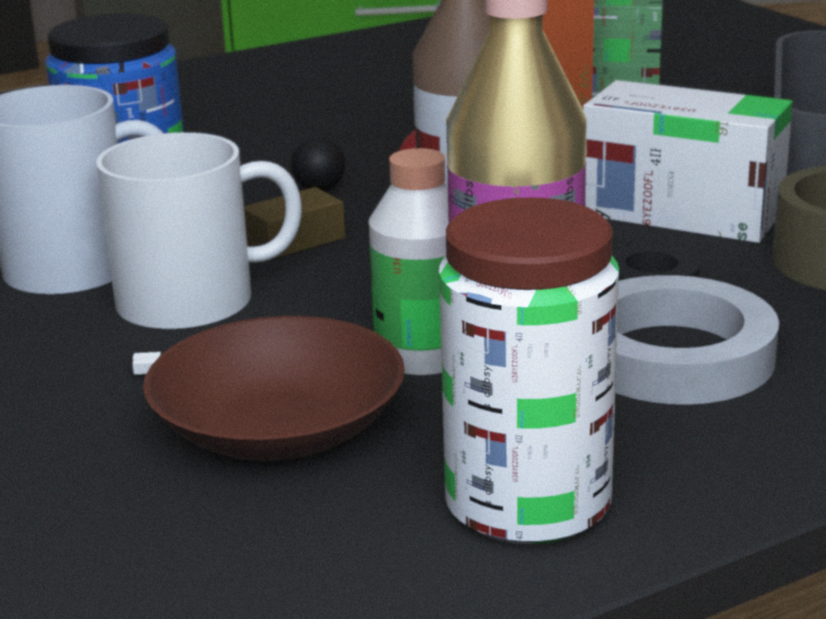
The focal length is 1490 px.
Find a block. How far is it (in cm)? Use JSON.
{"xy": [313, 226], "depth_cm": 99.0}
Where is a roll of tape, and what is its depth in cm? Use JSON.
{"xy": [694, 366], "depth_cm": 78.1}
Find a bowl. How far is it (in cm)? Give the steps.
Location: (274, 385)
Edge pixels: (145, 397), (401, 380)
Size in pixels = √((401 - 145)² + (397 - 380)²) = 257 px
True size ≈ 13.0 cm
Depth = focal length × true size / size in pixels = 1490 × 13.0 / 257 = 75.4 cm
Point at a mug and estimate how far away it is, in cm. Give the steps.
Location: (56, 186)
Edge pixels: (81, 86), (81, 289)
Size in pixels = 289 - 86 = 203 px
True size ≈ 13.5 cm
Depth = focal length × true size / size in pixels = 1490 × 13.5 / 203 = 99.1 cm
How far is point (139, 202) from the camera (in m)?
0.860
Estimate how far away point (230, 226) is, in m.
0.887
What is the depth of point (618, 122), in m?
0.992
